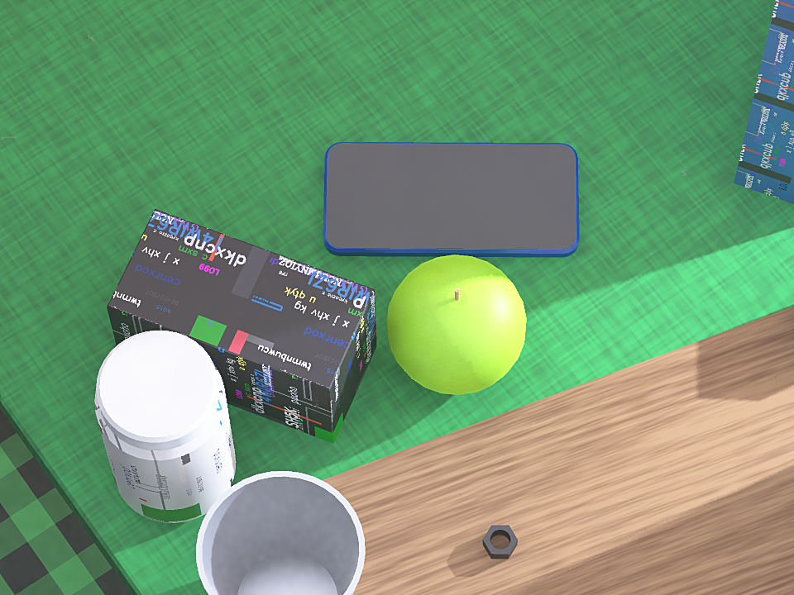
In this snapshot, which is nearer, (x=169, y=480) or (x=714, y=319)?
(x=169, y=480)

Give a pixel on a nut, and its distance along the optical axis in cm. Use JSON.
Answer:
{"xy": [504, 532], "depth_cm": 149.4}

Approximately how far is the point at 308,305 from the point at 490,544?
159 millimetres

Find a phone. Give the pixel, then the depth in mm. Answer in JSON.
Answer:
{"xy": [451, 199], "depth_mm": 1572}

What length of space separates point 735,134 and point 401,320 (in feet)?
0.79

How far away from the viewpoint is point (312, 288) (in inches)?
58.07

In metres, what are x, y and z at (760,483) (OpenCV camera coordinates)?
(0.194, 0.100, 1.510)

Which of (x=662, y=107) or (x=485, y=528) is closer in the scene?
(x=485, y=528)

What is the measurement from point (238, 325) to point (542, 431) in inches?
7.07

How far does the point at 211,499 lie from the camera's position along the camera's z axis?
1488mm

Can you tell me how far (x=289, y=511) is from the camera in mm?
1454

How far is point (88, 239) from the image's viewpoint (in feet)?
5.16

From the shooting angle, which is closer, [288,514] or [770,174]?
[288,514]

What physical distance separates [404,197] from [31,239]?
208mm

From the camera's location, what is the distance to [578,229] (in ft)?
5.14

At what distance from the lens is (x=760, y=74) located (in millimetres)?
1467

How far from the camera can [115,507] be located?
1.51 meters

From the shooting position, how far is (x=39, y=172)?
1.59 m

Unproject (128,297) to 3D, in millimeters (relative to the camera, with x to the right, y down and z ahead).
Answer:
(-140, 0, 1474)
